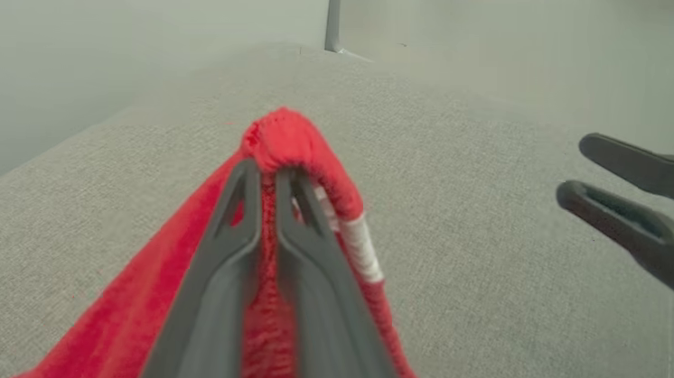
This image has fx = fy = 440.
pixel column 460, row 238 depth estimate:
361 mm
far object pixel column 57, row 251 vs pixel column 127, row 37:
pixel column 127, row 37
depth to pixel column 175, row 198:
337 mm
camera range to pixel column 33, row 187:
328 mm
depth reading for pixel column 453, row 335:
297 mm
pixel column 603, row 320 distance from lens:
333 mm
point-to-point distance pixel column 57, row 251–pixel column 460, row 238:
295 mm
